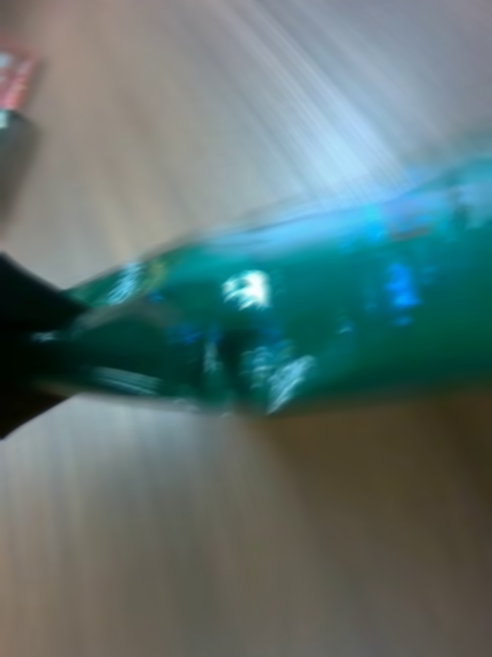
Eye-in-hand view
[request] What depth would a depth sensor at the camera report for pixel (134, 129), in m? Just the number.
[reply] 0.298
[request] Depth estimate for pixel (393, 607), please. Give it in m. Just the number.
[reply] 0.145
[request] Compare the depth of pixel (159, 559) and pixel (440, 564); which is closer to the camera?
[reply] pixel (440, 564)
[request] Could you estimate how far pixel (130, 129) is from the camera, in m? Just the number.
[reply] 0.301
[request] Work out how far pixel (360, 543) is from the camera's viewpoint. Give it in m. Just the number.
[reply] 0.155
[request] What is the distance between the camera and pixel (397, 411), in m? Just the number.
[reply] 0.162
